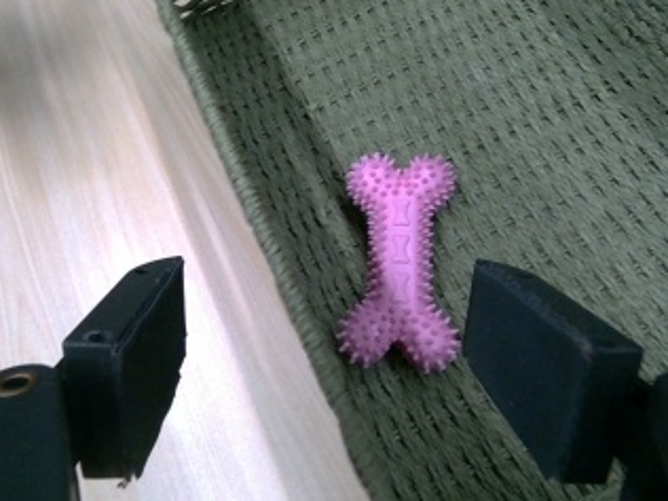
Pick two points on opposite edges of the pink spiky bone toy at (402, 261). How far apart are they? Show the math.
Actual span: about 9.7 cm
Edge pixels: (398, 344), (407, 162)
Apparent span = sqrt((407 - 398)^2 + (344 - 162)^2) = 182 px
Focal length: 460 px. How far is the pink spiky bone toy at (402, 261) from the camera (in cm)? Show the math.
Distance = focal length * actual span / apparent span = 460 * 9.7 / 182 = 24.5 cm
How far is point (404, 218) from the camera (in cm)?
23.9
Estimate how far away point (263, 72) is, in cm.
32.1
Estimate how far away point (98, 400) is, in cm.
6.9
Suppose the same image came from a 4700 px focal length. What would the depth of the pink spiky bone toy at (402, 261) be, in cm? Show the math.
Distance = focal length * actual span / apparent span = 4700 * 9.7 / 182 = 250.5 cm
